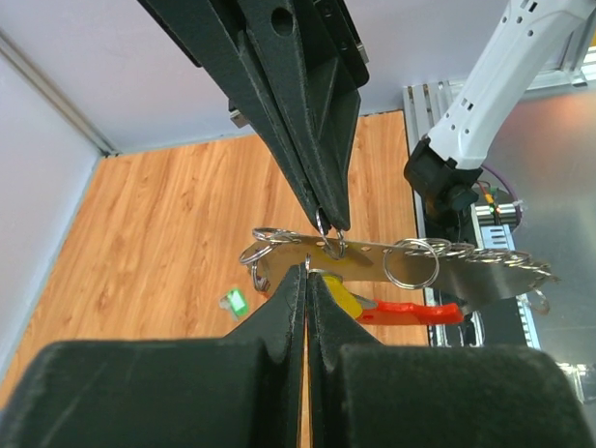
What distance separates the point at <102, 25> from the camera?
69.2 cm, roughly.
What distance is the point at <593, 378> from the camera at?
It's about 42.3 cm away.
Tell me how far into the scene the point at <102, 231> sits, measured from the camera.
Depth: 78.1 cm.
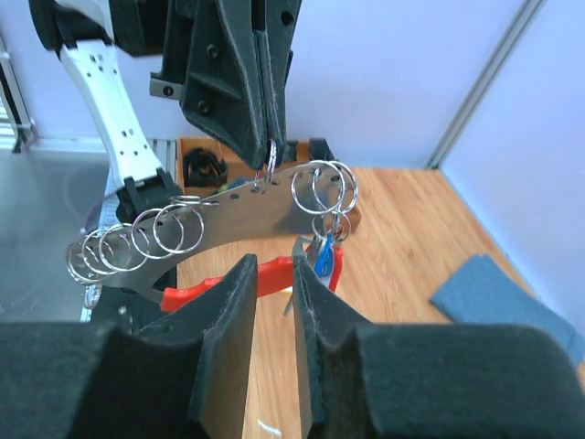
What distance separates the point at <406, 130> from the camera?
94.8 cm, roughly.
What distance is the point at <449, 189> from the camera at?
It's about 94.7 cm away.
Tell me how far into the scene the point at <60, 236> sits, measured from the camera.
Depth: 58.7 cm.
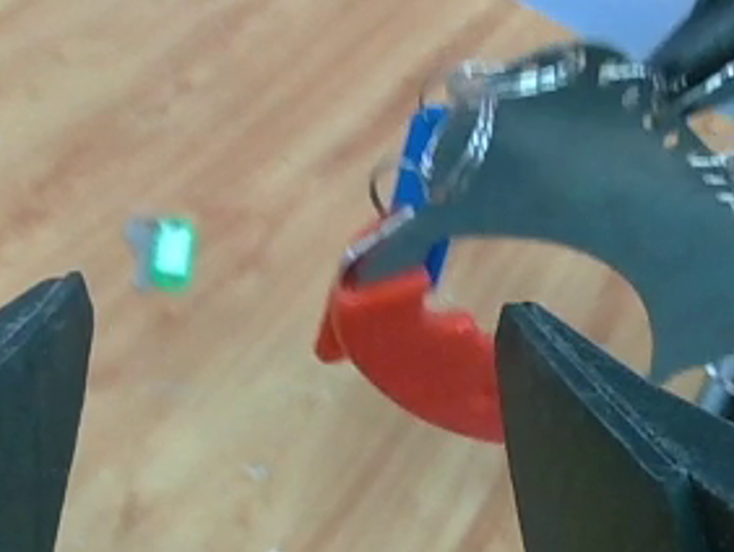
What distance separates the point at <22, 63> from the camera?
63.7 cm, roughly.
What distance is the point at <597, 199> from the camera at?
It's about 20.5 cm away.
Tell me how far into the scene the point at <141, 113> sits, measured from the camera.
Depth: 63.7 cm.
